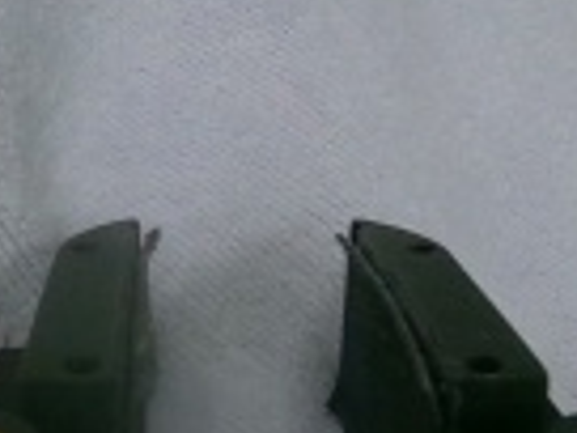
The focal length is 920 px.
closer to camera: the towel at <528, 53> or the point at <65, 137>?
I'd say the point at <65, 137>.
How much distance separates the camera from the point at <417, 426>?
Looks like 7.8 cm.
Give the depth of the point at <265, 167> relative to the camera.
Looks like 11.1 cm.
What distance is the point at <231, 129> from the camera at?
Somewhere near 11.3 cm.
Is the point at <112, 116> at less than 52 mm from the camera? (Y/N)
N
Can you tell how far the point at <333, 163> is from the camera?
Somewhere near 11.7 cm.
